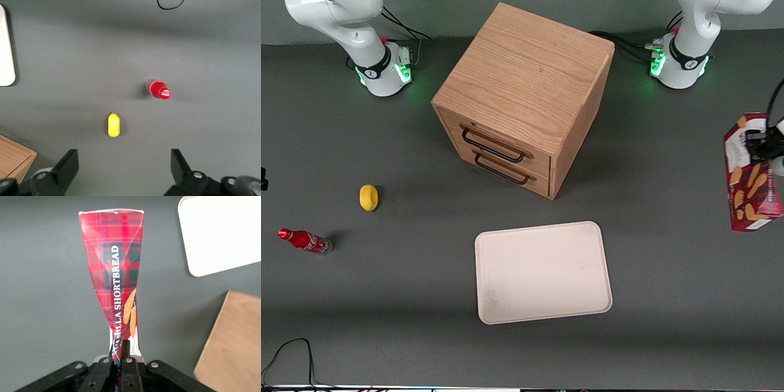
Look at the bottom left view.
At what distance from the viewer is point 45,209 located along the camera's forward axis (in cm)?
52.2

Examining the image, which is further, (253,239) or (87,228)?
(253,239)

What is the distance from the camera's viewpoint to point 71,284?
1.881 feet

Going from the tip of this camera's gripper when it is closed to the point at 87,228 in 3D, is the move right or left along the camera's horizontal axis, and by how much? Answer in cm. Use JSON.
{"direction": "left", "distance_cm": 1.8}

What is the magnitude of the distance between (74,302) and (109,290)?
1.686 feet

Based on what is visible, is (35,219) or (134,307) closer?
(134,307)

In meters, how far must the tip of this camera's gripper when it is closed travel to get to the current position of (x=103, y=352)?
0.508

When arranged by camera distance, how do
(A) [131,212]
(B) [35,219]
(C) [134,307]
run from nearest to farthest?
1. (A) [131,212]
2. (C) [134,307]
3. (B) [35,219]

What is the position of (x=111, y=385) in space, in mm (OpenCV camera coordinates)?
(-14, 63, 110)

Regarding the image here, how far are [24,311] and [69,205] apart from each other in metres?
0.414

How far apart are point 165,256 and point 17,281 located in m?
0.537

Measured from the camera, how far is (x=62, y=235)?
0.539m

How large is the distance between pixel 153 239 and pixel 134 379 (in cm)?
52.1

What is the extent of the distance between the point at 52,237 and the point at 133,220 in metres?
0.536

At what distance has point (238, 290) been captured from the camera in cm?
58.2

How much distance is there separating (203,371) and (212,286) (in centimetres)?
31.3

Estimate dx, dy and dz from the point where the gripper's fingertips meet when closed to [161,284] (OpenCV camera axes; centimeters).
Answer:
(12.0, -9.4, 41.3)

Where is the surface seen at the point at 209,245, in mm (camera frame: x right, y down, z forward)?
(270, -174, 547)

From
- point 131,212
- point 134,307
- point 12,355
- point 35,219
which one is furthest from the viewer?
point 12,355

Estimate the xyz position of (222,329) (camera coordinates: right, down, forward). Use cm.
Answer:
(31.7, 11.7, 54.9)

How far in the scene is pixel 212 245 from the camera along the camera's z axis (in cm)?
54.7

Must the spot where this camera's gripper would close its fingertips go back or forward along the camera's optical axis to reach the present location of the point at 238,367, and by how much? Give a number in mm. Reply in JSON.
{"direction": "forward", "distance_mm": 279}

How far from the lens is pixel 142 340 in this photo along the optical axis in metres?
0.621

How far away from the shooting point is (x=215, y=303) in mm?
592

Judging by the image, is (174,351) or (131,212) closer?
(131,212)

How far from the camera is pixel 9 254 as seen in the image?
54.9 centimetres

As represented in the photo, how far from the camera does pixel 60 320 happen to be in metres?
0.601
